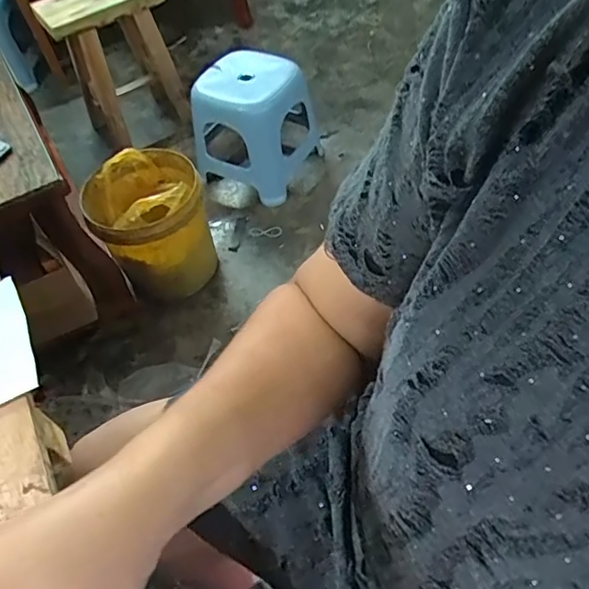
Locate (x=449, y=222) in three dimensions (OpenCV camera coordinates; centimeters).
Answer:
(7.2, -3.4, 24.5)

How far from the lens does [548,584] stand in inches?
8.82

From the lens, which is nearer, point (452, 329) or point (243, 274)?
point (452, 329)

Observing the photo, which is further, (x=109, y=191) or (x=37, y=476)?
(x=109, y=191)

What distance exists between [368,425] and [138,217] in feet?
2.965

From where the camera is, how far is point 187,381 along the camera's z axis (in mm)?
1188

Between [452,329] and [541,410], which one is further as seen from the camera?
[452,329]

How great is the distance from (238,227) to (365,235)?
1206mm

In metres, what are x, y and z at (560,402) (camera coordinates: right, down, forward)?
(0.104, 0.042, 0.206)

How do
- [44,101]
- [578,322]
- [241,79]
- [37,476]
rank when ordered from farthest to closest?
[44,101], [241,79], [37,476], [578,322]

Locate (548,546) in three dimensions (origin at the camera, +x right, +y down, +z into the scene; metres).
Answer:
(0.106, 0.105, 0.220)

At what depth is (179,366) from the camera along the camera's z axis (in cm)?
122.8

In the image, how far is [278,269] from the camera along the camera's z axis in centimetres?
138.7

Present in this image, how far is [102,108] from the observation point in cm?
175.8

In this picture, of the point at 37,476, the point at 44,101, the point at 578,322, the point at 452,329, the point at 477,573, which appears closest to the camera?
the point at 578,322

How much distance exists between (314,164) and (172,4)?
3.377 ft

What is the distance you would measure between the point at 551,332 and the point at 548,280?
21 millimetres

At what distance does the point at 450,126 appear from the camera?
0.225 m

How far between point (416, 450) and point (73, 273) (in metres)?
1.021

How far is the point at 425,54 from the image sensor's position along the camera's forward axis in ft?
0.843

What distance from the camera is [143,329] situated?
1274mm

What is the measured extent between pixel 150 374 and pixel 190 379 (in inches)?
3.81

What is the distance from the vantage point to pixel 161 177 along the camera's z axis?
1.324 metres
